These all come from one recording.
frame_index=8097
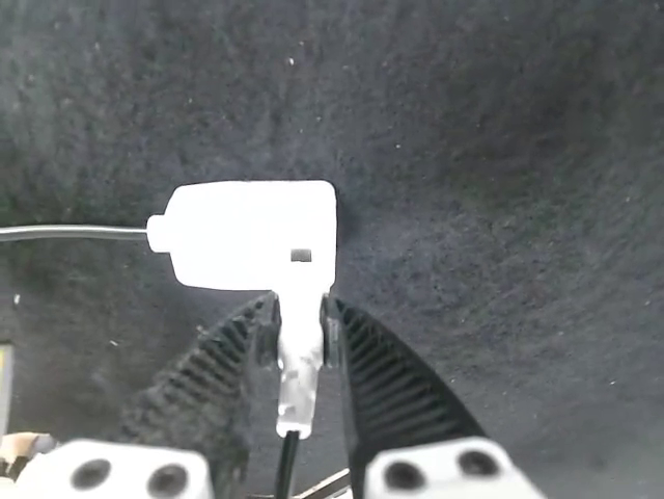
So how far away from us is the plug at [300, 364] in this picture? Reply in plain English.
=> Somewhere near 4.6 inches.
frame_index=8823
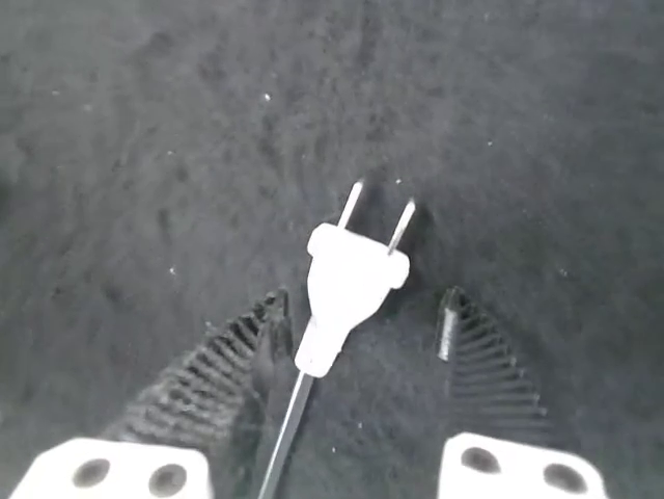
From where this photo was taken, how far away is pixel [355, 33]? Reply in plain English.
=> Pixel [355, 33] sits about 4.4 inches away.
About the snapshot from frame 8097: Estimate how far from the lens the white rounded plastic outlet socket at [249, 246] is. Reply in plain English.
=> Somewhere near 5.3 inches.
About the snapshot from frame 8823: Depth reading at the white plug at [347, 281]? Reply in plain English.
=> Its depth is about 4.7 inches.
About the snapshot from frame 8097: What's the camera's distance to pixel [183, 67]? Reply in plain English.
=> Depth: 4.8 inches.
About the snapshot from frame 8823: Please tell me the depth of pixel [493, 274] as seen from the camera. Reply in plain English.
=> Roughly 4.7 inches.
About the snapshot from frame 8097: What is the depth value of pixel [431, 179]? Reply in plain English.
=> Around 5.6 inches.
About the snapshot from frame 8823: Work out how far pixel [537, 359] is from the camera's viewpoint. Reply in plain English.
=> The camera is 4.8 inches from pixel [537, 359].
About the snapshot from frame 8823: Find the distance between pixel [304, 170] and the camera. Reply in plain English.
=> Looks like 4.8 inches.
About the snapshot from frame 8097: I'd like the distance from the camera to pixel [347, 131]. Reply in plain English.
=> It's about 5.2 inches away.
